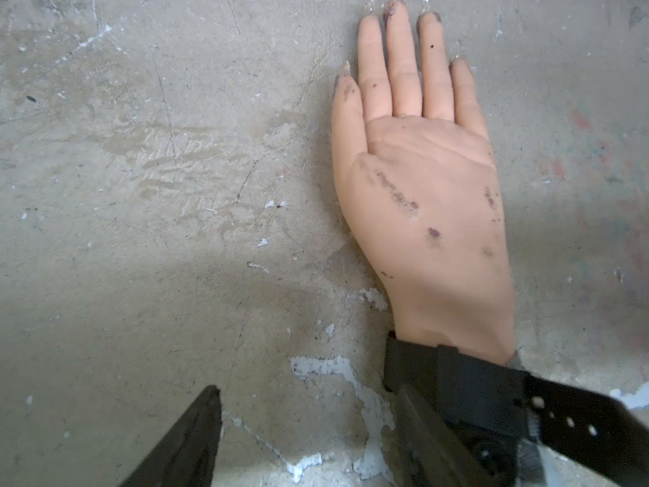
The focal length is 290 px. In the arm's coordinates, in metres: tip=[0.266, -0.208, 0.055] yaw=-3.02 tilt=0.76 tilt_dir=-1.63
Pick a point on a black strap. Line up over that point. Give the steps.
Black strap: pixel (491, 397)
Spot straight below the gripper: (295, 379)
Error right in the image ≈ 0.062 m
Error up in the image ≈ 0.001 m
Image right, in the arm's axes = (cos(yaw), sin(yaw)) = (cos(-3.02), sin(-3.02)) = (-0.993, -0.121)
Image up, in the arm's axes = (-sin(yaw), cos(yaw)) = (0.121, -0.993)
Move = error right · image right + error up · image up = 0.062 · (-0.993, -0.121) + 0.001 · (0.121, -0.993) = (-0.061, -0.008) m
Goal = tip + move = (0.266, -0.208) + (-0.061, -0.008) = (0.205, -0.216) m
Length of the move = √((-0.061)² + (-0.008)²) = 0.062 m
Lined up before the move (within 0.02 m)? 0.062 ≥ 0.02, so no
